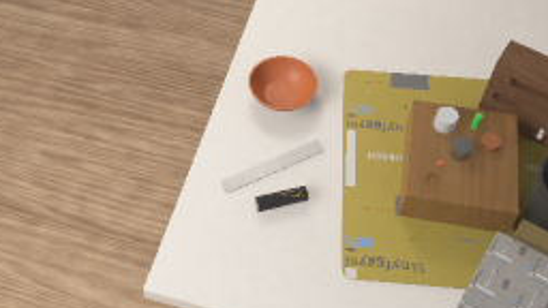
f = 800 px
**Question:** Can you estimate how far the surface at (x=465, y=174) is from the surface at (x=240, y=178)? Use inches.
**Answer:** 11.7

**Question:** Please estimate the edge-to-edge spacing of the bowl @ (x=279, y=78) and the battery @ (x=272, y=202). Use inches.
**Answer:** 4.7

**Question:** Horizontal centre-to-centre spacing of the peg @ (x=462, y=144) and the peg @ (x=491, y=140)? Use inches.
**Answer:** 1.8

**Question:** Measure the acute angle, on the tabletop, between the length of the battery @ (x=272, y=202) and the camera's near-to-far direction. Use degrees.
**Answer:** 69

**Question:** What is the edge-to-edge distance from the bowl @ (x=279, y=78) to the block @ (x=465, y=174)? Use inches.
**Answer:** 5.3

